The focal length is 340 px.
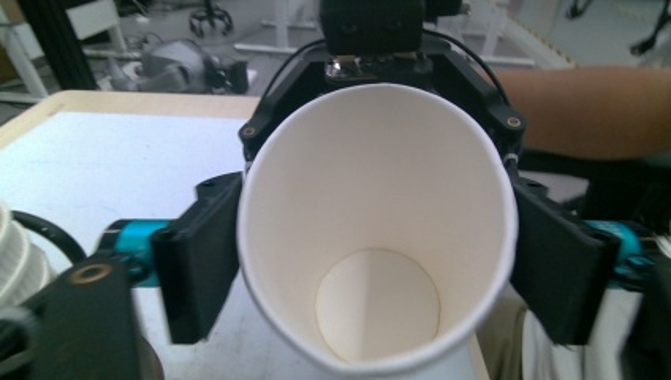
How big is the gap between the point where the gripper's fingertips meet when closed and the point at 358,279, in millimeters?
28

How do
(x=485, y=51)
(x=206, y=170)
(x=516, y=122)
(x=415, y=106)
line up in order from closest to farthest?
(x=415, y=106) → (x=516, y=122) → (x=206, y=170) → (x=485, y=51)

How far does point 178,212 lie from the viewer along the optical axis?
0.340 metres

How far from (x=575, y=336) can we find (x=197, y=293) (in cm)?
8.0

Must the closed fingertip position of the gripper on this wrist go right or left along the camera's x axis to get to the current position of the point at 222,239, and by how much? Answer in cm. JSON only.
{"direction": "left", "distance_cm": 3.7}

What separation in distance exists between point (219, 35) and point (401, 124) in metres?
3.157

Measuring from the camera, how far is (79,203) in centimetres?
34.5

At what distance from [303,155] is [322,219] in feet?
0.079

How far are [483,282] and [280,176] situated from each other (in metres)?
0.058

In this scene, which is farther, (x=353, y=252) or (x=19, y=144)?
(x=19, y=144)

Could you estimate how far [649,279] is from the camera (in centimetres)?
6.3

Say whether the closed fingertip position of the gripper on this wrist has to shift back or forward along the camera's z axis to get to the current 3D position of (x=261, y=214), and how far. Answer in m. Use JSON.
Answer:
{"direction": "back", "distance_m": 0.022}

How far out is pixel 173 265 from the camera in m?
0.070

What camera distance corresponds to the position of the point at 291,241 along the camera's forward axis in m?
0.102

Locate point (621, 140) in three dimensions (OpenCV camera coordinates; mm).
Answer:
(263, -45, 313)

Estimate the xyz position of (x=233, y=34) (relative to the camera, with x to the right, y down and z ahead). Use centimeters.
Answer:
(-85.7, -130.1, 286.3)

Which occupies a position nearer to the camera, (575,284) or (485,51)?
(575,284)

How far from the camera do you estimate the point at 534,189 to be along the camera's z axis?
9.0cm

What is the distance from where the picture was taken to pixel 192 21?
2.899 metres

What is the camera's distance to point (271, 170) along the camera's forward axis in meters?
0.092

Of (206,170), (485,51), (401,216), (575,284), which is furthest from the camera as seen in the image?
(485,51)

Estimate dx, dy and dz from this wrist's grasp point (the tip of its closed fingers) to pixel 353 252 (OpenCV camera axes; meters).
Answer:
(-0.003, 0.017, 0.018)

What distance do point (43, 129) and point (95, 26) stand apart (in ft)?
7.059

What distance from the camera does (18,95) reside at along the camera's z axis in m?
1.822

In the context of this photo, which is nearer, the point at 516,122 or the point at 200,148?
the point at 516,122

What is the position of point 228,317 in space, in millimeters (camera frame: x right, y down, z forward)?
(-80, 96, 257)

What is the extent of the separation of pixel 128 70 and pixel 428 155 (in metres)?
2.497
